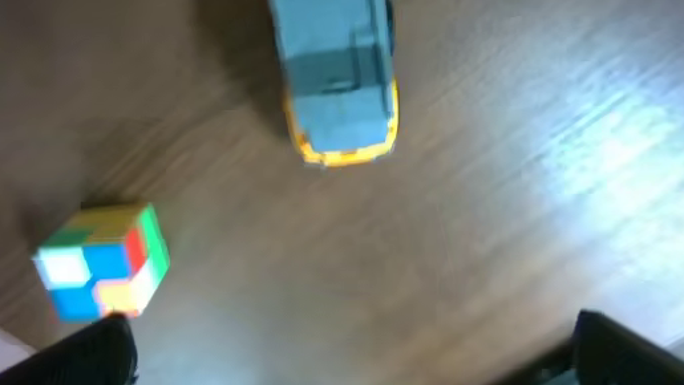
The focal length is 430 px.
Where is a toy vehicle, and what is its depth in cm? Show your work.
Position in the image: (330, 5)
Edges: (283, 70), (391, 55)
Span in the image = sqrt((391 - 283)**2 + (70 - 55)**2) = 109 px
Physical span ~ 4.7 cm
Distance from the camera = focal length * physical span / span in the image = 430 * 4.7 / 109 = 18.5 cm
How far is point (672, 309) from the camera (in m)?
0.35
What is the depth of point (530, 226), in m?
0.31
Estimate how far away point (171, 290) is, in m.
0.32
